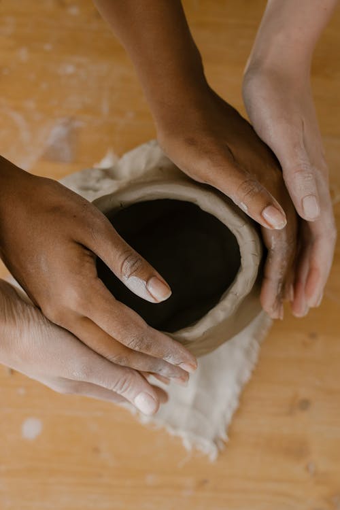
* **the unfinished clay vessel at pixel x=188, y=256 z-depth:** 585 millimetres
* **viewer distance to the beige cloth at pixel x=232, y=355:** 652 millimetres
* **the surface at x=0, y=24 observed depth:** 710 millimetres
* **distance from camera to the surface at x=56, y=143:** 684 millimetres
* **the surface at x=308, y=347 or the surface at x=235, y=215 farther away:** the surface at x=308, y=347
* **distance the beige cloth at pixel x=232, y=355 to the unfinished clay vessel at pixel x=188, y=256:** 109 millimetres
